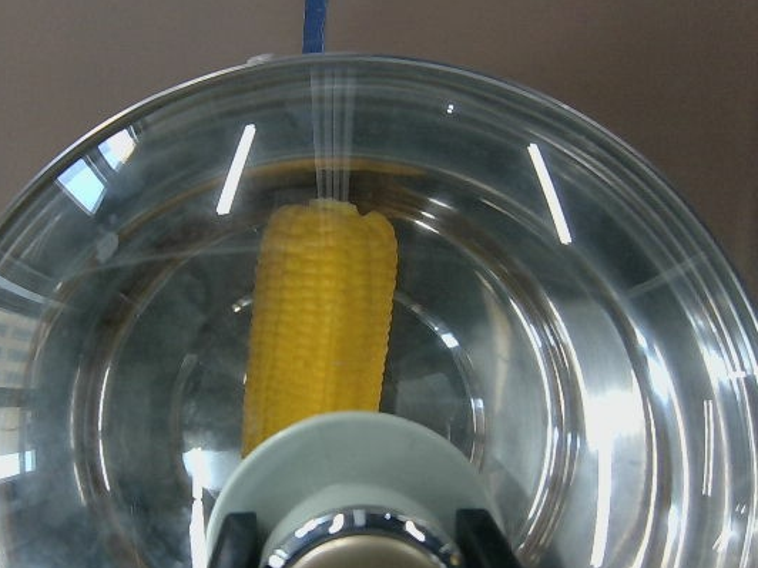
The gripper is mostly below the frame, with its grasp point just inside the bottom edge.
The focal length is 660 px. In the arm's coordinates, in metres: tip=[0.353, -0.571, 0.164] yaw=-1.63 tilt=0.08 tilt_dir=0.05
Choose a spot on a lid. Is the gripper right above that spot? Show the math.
Lid: pixel (573, 338)
Where the gripper would land: (355, 546)
Offset right in the picture ≈ 0.086 m
Offset up in the picture ≈ 0.043 m
Picture right, in the arm's axes = (cos(yaw), sin(yaw)) = (cos(-1.63), sin(-1.63)) = (-0.059, -0.998)
Picture up, in the arm's axes = (-sin(yaw), cos(yaw)) = (0.998, -0.059)
Move = offset right × picture right + offset up × picture up = 0.086 × (-0.059, -0.998) + 0.043 × (0.998, -0.059) = (0.038, -0.088) m
New position = tip + move = (0.353, -0.571) + (0.038, -0.088) = (0.391, -0.659) m
Length of the move = √(0.038² + (-0.088)²) = 0.096 m
Lined up (within 0.02 m)? 0.096 ≥ 0.02, so no
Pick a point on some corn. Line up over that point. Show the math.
Corn: pixel (328, 256)
Where the gripper would land: (355, 546)
Offset right in the picture ≈ -0.004 m
Offset up in the picture ≈ 0.074 m
Picture right, in the arm's axes = (cos(yaw), sin(yaw)) = (cos(-1.63), sin(-1.63)) = (-0.059, -0.998)
Picture up, in the arm's axes = (-sin(yaw), cos(yaw)) = (0.998, -0.059)
Move = offset right × picture right + offset up × picture up = -0.004 × (-0.059, -0.998) + 0.074 × (0.998, -0.059) = (0.074, 0.000) m
New position = tip + move = (0.353, -0.571) + (0.074, 0.000) = (0.427, -0.571) m
Length of the move = √(0.074² + 0.000²) = 0.074 m
Lined up to begin with (within 0.02 m)? 0.074 ≥ 0.02, so no
